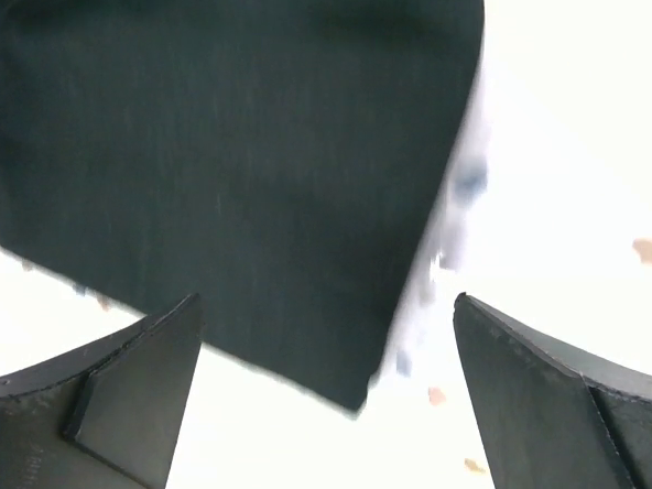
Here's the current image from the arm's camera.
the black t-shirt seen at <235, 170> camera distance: 8.4 inches.
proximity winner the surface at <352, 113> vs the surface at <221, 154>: The surface at <352, 113>.
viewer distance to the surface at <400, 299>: 7.4 inches.
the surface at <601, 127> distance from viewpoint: 6.1 inches.
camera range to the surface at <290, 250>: 8.0 inches.
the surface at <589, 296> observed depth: 6.6 inches.
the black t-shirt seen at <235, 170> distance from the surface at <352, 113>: 2.7 inches.
